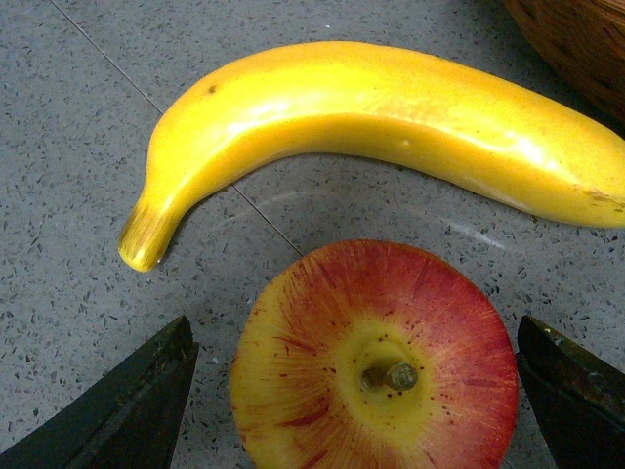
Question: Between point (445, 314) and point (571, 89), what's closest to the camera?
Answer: Point (445, 314)

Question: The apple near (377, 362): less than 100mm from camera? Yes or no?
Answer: Yes

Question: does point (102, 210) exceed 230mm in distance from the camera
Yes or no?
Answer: No

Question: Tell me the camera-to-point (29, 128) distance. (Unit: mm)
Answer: About 182mm

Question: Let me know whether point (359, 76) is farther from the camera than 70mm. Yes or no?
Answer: Yes

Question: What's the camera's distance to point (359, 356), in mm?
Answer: About 85mm

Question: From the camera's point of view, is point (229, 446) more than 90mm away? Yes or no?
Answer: Yes

